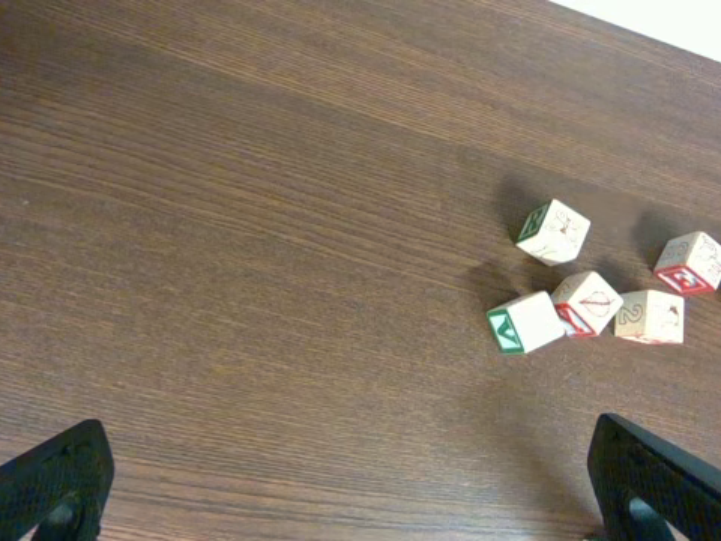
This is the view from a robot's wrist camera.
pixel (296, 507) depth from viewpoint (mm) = 281
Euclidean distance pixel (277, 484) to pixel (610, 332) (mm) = 249
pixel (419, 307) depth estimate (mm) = 321
